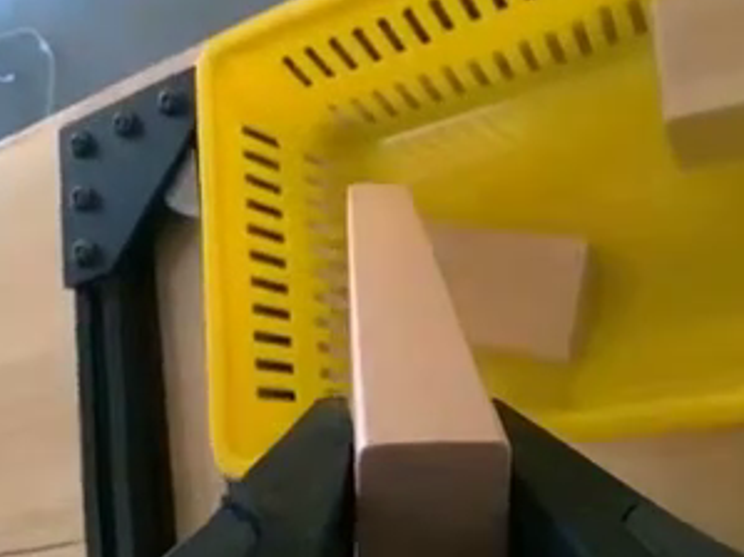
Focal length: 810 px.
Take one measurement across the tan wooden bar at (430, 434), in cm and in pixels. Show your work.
Real size: about 1.5 cm
Endpoints: (353, 437), (505, 433)
Size in pixels = sqrt((505 - 353)^2 + (437 - 433)^2) = 152 px
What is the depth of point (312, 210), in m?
0.225
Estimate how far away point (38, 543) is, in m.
0.275
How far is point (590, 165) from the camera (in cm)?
20.8
